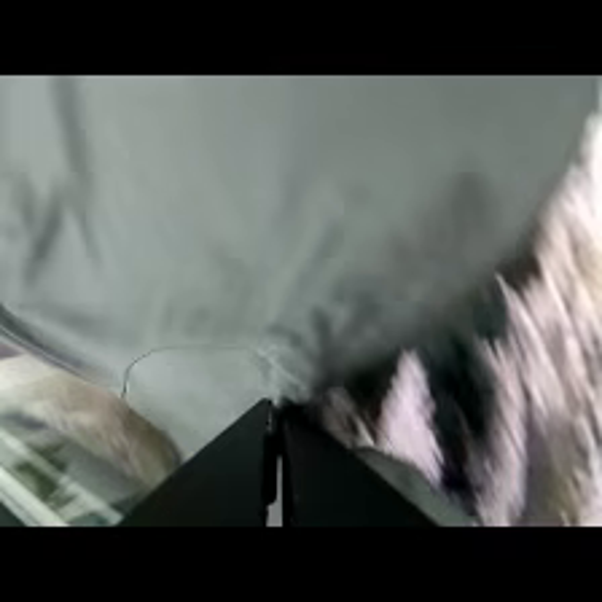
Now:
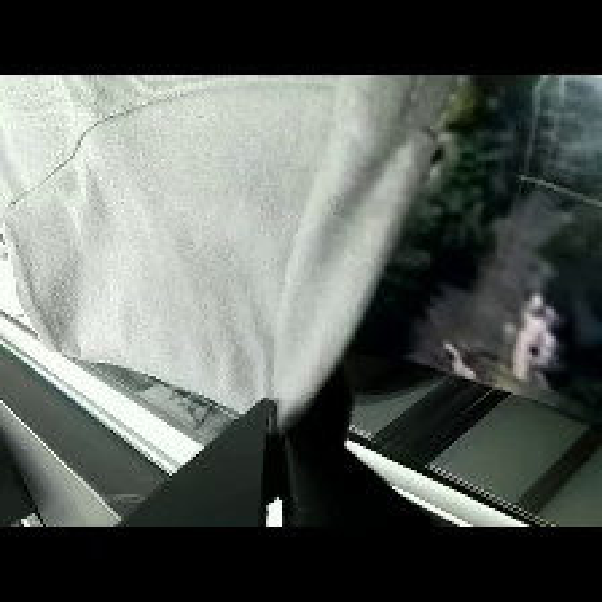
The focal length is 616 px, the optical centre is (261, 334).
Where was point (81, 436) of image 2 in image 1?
out of view
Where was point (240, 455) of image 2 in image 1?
on the gripper
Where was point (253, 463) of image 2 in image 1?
on the gripper
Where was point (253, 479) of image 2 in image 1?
on the gripper
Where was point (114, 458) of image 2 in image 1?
out of view
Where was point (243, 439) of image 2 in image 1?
on the gripper
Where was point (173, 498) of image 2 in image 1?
on the gripper
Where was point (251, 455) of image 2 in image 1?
on the gripper
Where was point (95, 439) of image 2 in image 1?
out of view
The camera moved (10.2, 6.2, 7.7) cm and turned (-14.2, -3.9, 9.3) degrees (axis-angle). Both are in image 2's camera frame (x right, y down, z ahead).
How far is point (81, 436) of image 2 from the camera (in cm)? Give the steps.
Match in image 1: out of view, so can't triangulate
Depth by eye ≈ 40.6 cm
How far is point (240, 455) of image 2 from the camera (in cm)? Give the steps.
Match in image 1: it moves with the camera, so can't triangulate
Depth by eye ≈ 12.6 cm
